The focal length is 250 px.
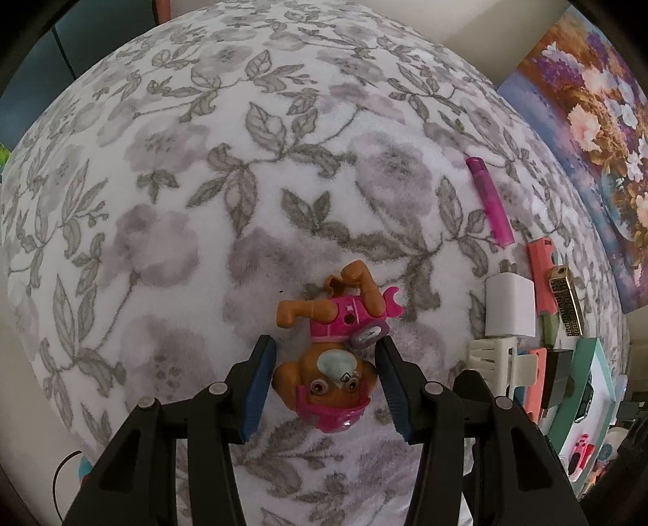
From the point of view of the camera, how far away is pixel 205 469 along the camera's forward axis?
0.043 metres

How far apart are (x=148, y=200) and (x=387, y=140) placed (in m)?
0.175

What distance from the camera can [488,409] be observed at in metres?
0.065

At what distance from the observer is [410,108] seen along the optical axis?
181mm

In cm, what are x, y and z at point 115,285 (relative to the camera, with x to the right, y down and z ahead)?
(-12.5, 0.4, 11.2)

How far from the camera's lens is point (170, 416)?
0.063 meters

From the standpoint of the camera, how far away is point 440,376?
13.6 centimetres

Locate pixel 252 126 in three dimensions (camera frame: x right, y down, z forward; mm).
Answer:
(-50, -108, 148)

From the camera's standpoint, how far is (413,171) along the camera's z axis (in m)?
0.162

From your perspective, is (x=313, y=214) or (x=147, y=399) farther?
(x=313, y=214)

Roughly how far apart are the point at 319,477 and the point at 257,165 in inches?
7.62

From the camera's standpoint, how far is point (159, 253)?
0.396ft

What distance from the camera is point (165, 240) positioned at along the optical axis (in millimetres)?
123

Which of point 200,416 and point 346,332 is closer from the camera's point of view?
point 200,416

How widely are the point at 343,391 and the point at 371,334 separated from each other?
2.7 cm

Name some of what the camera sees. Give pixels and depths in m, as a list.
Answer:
- floral blanket (203, 202): 0.131 m

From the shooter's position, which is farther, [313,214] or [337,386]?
[313,214]

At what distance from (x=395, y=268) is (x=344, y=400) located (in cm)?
8.2
